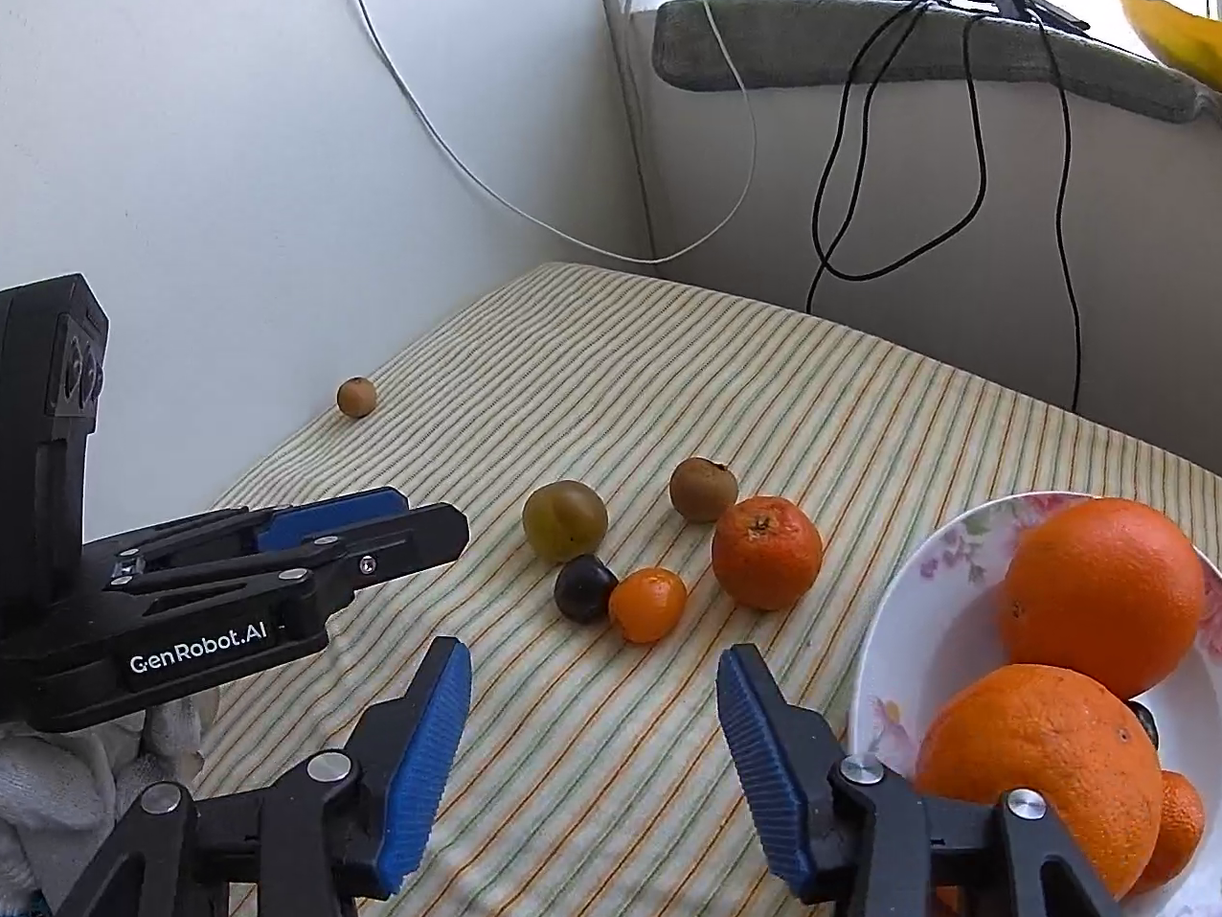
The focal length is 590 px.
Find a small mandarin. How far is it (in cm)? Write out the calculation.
Pixel: (647, 605)
Endpoints: (617, 629), (681, 580)
Size in the image = sqrt((681 - 617)**2 + (629 - 580)**2) = 81 px
True size ~ 2.8 cm
Distance = focal length * true size / size in the image = 590 * 2.8 / 81 = 20.4 cm
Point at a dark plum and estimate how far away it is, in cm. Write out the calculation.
Pixel: (582, 587)
Endpoints: (573, 621), (595, 557)
Size in the image = sqrt((595 - 573)**2 + (621 - 557)**2) = 68 px
True size ~ 2.5 cm
Distance = focal length * true size / size in the image = 590 * 2.5 / 68 = 21.7 cm
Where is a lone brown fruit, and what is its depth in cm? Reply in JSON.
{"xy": [357, 396], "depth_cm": 34.3}
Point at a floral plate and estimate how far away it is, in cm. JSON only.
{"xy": [892, 648], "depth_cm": 15.6}
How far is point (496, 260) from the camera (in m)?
0.432
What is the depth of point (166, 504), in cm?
30.8
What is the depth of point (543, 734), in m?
0.188
